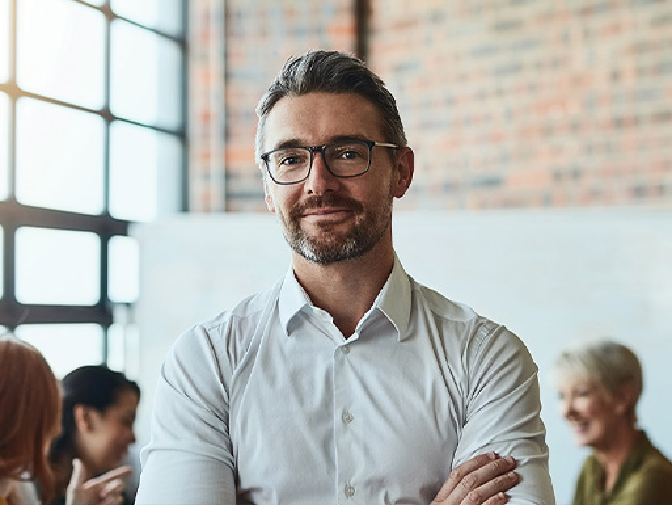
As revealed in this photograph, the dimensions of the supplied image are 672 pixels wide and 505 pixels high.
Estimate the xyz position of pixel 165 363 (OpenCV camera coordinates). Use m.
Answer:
(-0.31, 0.20, 1.80)

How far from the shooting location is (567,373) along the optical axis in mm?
3440

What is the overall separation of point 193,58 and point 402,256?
183cm

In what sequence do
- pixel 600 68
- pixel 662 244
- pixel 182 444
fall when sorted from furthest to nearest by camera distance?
pixel 600 68 → pixel 662 244 → pixel 182 444

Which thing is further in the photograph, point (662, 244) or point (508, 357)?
point (662, 244)

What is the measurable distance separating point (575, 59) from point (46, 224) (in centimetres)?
239

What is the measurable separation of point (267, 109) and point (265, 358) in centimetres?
47

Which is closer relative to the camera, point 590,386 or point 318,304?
point 318,304

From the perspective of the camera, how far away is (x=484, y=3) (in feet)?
14.9

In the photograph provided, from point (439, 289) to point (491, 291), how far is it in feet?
0.64

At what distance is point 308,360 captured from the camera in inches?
71.6

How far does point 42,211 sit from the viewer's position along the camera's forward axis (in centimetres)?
413

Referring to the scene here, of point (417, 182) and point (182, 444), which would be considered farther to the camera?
point (417, 182)

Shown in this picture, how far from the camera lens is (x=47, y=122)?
4197mm

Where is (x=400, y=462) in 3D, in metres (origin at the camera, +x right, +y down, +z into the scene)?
(0.11, 0.37, 1.74)

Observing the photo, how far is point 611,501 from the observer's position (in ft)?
10.4

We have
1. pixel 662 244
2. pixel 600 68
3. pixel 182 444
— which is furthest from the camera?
pixel 600 68

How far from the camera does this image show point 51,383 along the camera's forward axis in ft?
8.84

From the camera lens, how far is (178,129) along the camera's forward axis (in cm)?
493

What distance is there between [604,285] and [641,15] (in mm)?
1367

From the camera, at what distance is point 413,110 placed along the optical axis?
15.3 feet

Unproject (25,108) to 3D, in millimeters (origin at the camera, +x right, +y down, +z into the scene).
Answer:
(-1294, -600, 4083)

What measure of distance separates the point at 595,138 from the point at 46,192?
2.37 m
